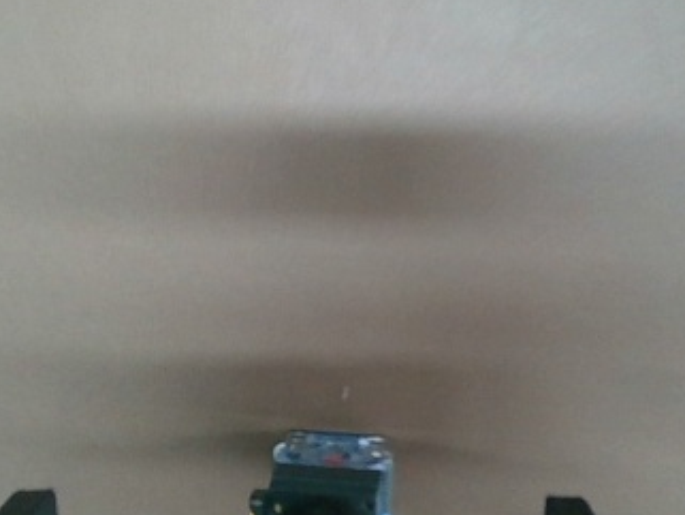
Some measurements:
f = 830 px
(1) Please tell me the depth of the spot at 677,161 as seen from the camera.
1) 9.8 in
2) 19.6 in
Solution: 1) 9.8 in
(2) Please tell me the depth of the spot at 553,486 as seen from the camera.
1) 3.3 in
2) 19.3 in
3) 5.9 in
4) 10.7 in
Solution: 4) 10.7 in
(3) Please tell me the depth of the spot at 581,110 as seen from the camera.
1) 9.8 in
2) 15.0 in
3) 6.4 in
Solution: 1) 9.8 in
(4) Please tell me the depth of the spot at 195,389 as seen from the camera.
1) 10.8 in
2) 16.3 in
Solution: 1) 10.8 in
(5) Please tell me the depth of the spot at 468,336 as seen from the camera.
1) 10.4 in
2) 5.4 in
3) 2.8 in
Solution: 1) 10.4 in
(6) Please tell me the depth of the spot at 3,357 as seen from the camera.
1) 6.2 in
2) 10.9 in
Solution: 2) 10.9 in
